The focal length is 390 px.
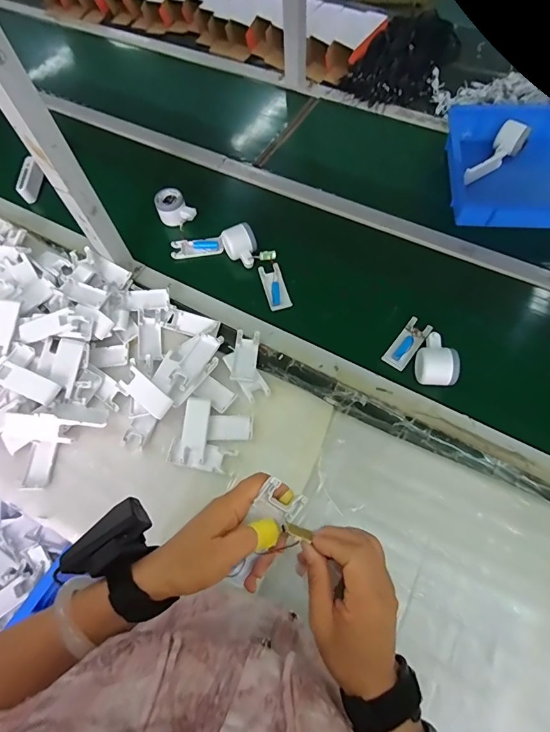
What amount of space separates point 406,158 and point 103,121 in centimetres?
71.5

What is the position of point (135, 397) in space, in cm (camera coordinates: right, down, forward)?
(-22.2, 5.1, 63.1)

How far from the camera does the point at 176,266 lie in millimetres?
789

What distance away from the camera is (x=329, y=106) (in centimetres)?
96.7

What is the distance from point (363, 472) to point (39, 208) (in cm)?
90.4

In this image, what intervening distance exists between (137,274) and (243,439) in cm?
40.3

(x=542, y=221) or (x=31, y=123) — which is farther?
(x=542, y=221)

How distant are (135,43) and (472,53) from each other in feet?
3.274

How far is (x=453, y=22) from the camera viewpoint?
3.587ft

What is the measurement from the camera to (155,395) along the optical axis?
24.48 inches

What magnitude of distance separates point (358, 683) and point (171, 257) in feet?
2.375

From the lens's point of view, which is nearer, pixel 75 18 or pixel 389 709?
pixel 389 709

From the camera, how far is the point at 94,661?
0.276 metres

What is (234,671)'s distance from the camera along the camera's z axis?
278mm

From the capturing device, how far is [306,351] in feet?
2.240

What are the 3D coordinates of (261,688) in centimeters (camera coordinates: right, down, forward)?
(-0.9, 22.3, 27.2)

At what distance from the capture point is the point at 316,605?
0.310m

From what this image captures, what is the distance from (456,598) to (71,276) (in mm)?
793

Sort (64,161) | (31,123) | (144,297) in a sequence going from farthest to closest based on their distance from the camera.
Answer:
(144,297)
(64,161)
(31,123)

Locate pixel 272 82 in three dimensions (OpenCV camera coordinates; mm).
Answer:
(-6, -752, 1047)

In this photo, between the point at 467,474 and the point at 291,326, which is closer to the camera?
the point at 467,474

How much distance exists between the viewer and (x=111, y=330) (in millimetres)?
686

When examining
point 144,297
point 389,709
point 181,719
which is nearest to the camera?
point 181,719
